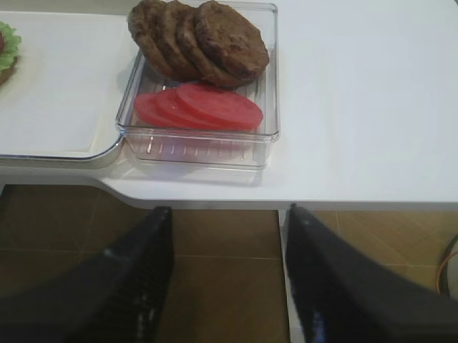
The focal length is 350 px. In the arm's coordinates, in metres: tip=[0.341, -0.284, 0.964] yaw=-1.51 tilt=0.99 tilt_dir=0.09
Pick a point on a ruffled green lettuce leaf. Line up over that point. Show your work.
Ruffled green lettuce leaf: pixel (11, 41)
Where the gripper would land: (237, 318)
Offset right in the picture: about -0.241 m
Offset up in the picture: about 0.272 m
Picture right, in the arm's axes = (cos(yaw), sin(yaw)) = (cos(-1.51), sin(-1.51)) = (0.061, -0.998)
Picture up, in the arm's axes = (-sin(yaw), cos(yaw)) = (0.998, 0.061)
Move = offset right * picture right + offset up * picture up = -0.241 * (0.061, -0.998) + 0.272 * (0.998, 0.061) = (0.257, 0.257) m
Goal = tip + move = (0.341, -0.284) + (0.257, 0.257) = (0.598, -0.027) m
Length of the move = sqrt(0.257^2 + 0.257^2) = 0.363 m
Already lined up (within 0.02 m)? 0.363 >= 0.02, so no
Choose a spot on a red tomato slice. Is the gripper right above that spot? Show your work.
Red tomato slice: pixel (145, 106)
Where the gripper would land: (237, 318)
Offset right in the picture: about -0.077 m
Offset up in the picture: about 0.160 m
Picture right, in the arm's axes = (cos(yaw), sin(yaw)) = (cos(-1.51), sin(-1.51)) = (0.061, -0.998)
Picture up, in the arm's axes = (-sin(yaw), cos(yaw)) = (0.998, 0.061)
Move = offset right * picture right + offset up * picture up = -0.077 * (0.061, -0.998) + 0.160 * (0.998, 0.061) = (0.155, 0.087) m
Goal = tip + move = (0.341, -0.284) + (0.155, 0.087) = (0.496, -0.197) m
Length of the move = sqrt(0.155^2 + 0.087^2) = 0.178 m
Lined up (within 0.02 m)? 0.178 >= 0.02, so no
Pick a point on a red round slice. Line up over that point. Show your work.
Red round slice: pixel (226, 108)
Where the gripper would land: (237, 318)
Offset right in the picture: about -0.009 m
Offset up in the picture: about 0.170 m
Picture right, in the arm's axes = (cos(yaw), sin(yaw)) = (cos(-1.51), sin(-1.51)) = (0.061, -0.998)
Picture up, in the arm's axes = (-sin(yaw), cos(yaw)) = (0.998, 0.061)
Move = offset right * picture right + offset up * picture up = -0.009 * (0.061, -0.998) + 0.170 * (0.998, 0.061) = (0.169, 0.019) m
Goal = tip + move = (0.341, -0.284) + (0.169, 0.019) = (0.510, -0.265) m
Length of the move = sqrt(0.169^2 + 0.019^2) = 0.170 m
Already lined up (within 0.02 m)? 0.170 >= 0.02, so no
